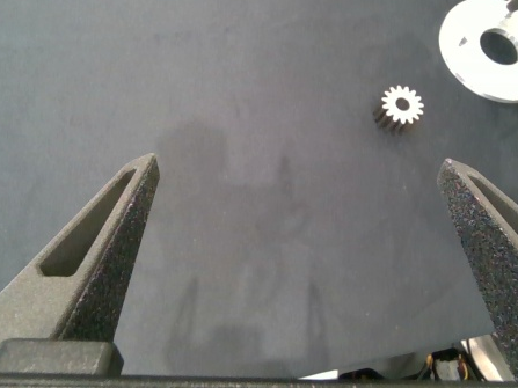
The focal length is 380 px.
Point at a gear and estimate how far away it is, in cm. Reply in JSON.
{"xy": [400, 110], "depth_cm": 36.9}
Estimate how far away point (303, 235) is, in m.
0.35
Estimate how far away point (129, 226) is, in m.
0.10
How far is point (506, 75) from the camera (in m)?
0.42
